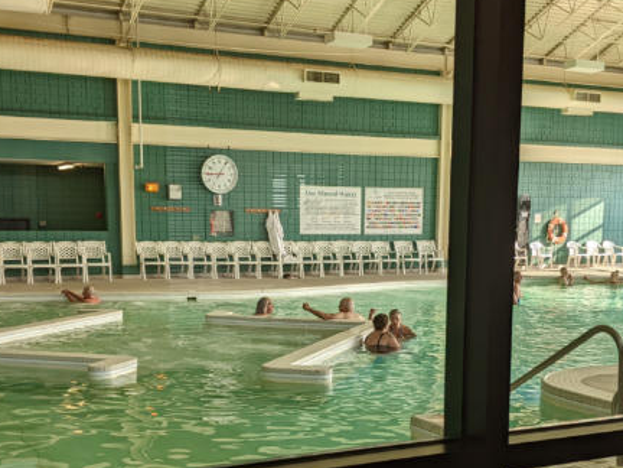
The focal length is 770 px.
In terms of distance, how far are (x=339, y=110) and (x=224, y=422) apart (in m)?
10.7

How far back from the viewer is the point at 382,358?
8171 mm

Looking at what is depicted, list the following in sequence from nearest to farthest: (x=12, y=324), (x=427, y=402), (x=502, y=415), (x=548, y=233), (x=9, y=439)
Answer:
(x=502, y=415), (x=9, y=439), (x=427, y=402), (x=12, y=324), (x=548, y=233)

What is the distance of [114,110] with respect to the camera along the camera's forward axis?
14.1 metres

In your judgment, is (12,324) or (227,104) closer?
(12,324)

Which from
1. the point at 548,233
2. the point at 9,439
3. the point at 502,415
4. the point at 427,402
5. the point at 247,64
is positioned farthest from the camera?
the point at 548,233

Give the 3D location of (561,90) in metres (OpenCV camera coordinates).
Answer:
(5.34, -3.05, 16.49)

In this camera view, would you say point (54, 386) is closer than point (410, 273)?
Yes

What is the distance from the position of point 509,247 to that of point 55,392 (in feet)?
19.9

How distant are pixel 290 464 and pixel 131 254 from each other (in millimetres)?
13553

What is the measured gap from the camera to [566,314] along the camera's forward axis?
11290 millimetres

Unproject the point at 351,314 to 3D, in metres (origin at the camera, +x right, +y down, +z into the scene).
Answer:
(0.51, 1.02, 9.77)

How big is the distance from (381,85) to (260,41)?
242 centimetres

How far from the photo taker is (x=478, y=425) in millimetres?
1174

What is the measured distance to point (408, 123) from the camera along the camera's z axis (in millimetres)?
16348

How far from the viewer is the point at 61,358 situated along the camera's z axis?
721 cm

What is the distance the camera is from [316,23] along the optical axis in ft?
49.2

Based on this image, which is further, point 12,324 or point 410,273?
point 410,273

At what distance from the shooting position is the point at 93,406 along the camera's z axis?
20.1 feet

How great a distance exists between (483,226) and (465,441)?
1.09ft

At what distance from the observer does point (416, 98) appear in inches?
595

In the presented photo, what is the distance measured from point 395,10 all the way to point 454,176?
14.4 m

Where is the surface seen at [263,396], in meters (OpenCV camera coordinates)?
(-0.41, 1.38, 6.54)
